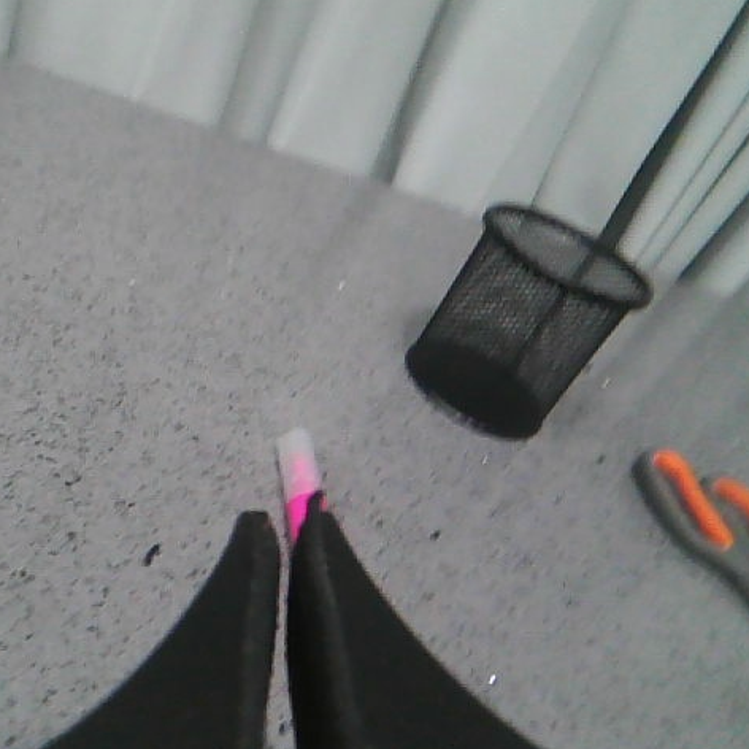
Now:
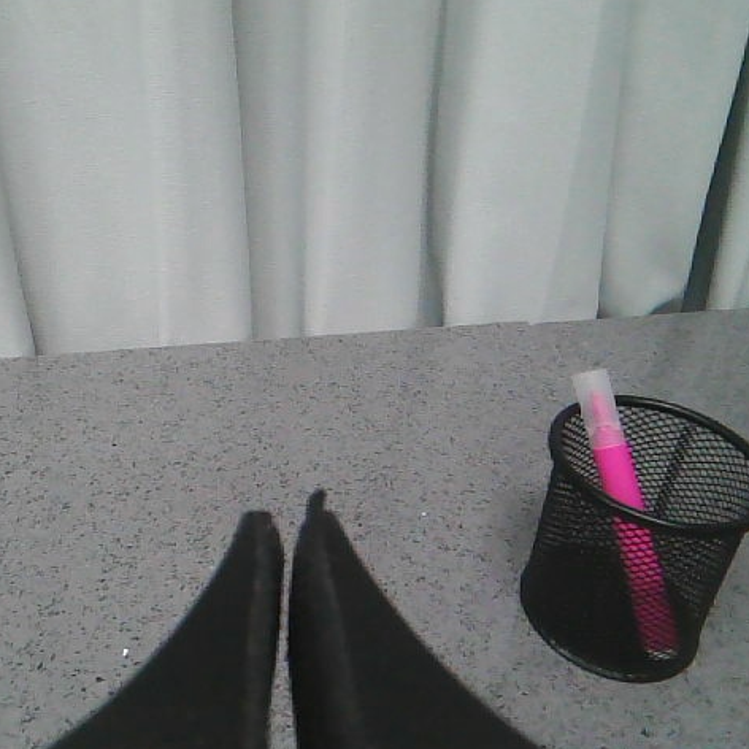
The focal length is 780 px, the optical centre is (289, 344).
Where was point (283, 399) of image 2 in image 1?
[237, 174]
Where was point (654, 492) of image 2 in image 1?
[546, 299]
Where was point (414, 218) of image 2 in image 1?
[402, 69]
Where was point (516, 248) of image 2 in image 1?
[477, 134]
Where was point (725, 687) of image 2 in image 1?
[552, 460]
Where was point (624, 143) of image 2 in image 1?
[594, 81]
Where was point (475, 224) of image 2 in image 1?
[450, 97]
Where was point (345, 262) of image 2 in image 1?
[328, 84]
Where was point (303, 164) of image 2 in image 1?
out of view
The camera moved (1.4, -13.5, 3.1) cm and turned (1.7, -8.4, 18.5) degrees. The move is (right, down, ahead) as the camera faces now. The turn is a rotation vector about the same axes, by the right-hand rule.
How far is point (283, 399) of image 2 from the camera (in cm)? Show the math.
In image 1: (237, 174)
Lens distortion: small
With the camera's turn undone = (237, 174) rotated by (-1.7, 8.4, -18.5) degrees = (302, 205)
Shift in y = 205 - 399 = -194 px
Pixels from centre = 205 - 344 = -139 px
Depth = (focal length * move down - pixels from centre * move ahead) / shift = (780 * (-13.5) - (-139) * 3.1) / (-194) = (-10530 - (-430.9)) / (-194) = -10099.1 / (-194) = 52.1 cm
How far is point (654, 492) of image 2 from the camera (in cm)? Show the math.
In image 1: (546, 299)
Lens distortion: small
With the camera's turn undone = (546, 299) rotated by (-1.7, 8.4, -18.5) degrees = (651, 217)
Shift in y = 217 - 492 = -275 px
Pixels from centre = 217 - 344 = -127 px
Depth = (focal length * move down - pixels from centre * move ahead) / shift = (780 * (-13.5) - (-127) * 3.1) / (-275) = (-10530 - (-393.7)) / (-275) = -10136.3 / (-275) = 36.9 cm
